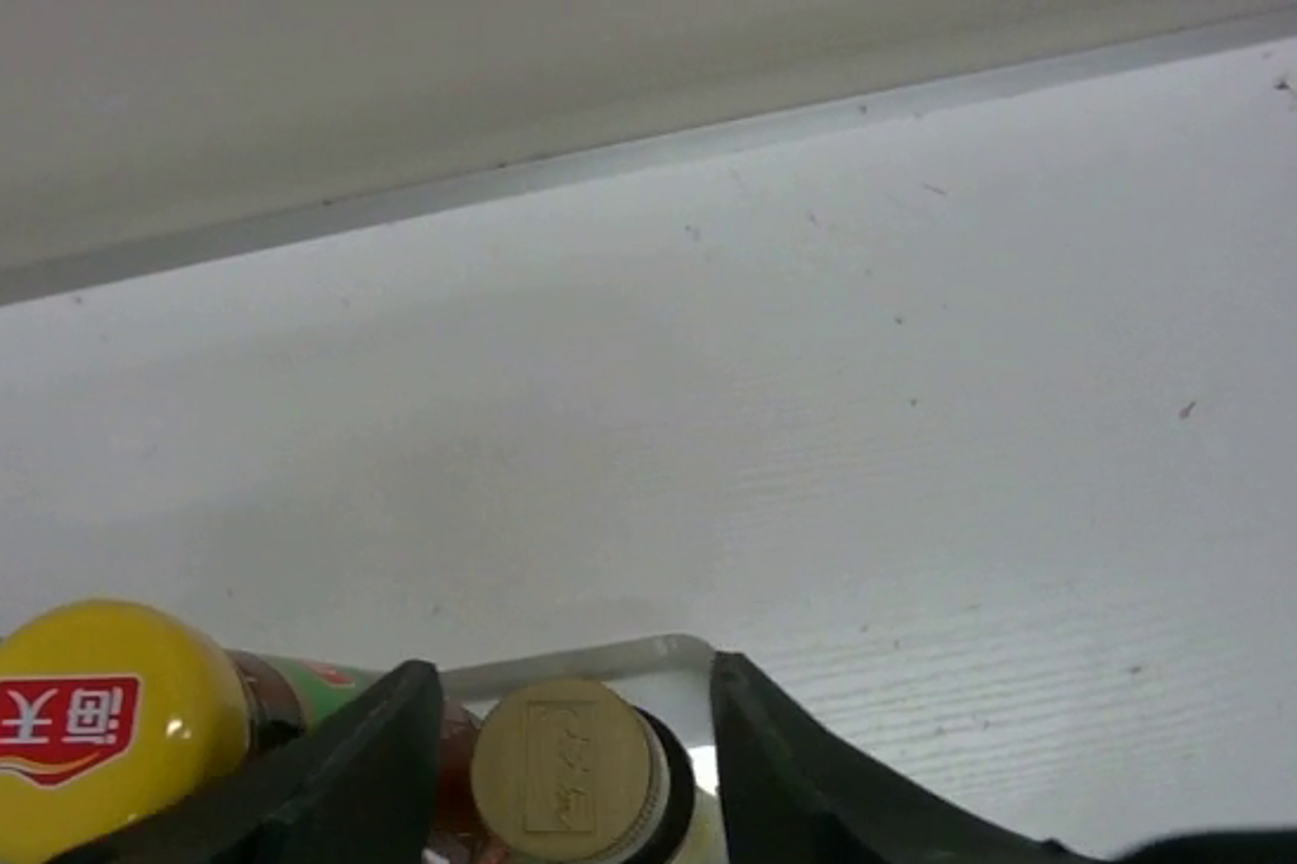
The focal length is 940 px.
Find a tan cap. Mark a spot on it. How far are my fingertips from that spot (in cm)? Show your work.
Where the fingertips would meet: pixel (574, 678), depth ≈ 14.9 cm
Tan cap: pixel (566, 775), depth ≈ 12.3 cm
Forward = object depth − fingertip depth = 12.3 − 14.9 = -2.6 cm
Right of the fingertips ≈ 0.0 cm
Down from the fingertips ≈ 0.9 cm
Straight-line distance = √(forward² + right² + down²) = √((-2.6)² + 0.0² + 0.9²) = 2.8 cm
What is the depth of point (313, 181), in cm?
39.0
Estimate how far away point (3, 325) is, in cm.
37.7
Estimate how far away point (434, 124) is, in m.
0.371
